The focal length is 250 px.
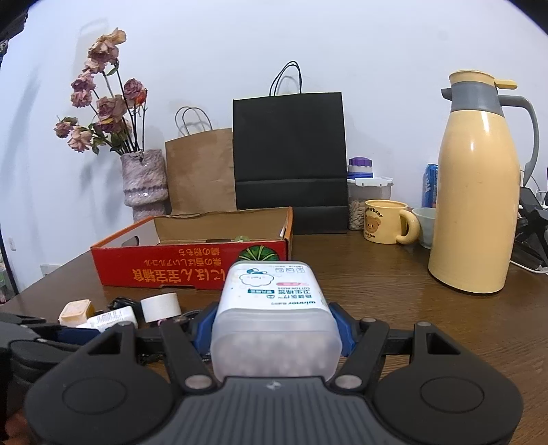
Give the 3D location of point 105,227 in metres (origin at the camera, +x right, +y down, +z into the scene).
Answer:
(-0.625, -0.072, 0.787)

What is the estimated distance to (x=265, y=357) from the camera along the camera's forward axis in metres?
0.098

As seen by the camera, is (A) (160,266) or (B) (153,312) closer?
(B) (153,312)

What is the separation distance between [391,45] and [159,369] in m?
0.852

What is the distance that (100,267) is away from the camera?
0.353 m

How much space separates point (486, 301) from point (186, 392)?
36.6 cm

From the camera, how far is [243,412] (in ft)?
0.148

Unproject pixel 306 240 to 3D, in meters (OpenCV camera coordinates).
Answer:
(0.066, -0.014, 0.542)

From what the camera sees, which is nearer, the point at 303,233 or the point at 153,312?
the point at 153,312

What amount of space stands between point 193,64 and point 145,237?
0.516 metres

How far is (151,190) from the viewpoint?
610 millimetres

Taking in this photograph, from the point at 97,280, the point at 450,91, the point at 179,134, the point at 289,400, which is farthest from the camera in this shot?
the point at 179,134

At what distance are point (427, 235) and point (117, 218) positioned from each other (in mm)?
916

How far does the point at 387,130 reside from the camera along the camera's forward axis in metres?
0.584

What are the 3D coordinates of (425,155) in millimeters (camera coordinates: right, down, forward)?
(422, -257, 589)

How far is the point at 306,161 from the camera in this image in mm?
535

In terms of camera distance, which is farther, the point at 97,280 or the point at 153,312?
the point at 97,280

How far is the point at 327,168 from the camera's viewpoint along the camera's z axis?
531 millimetres

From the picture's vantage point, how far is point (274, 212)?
530mm

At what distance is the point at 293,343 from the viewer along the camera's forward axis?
9.8 cm

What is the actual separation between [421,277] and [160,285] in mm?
393

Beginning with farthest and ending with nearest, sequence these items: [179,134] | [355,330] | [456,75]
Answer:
[179,134] > [456,75] > [355,330]

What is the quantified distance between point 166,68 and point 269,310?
2.644 feet
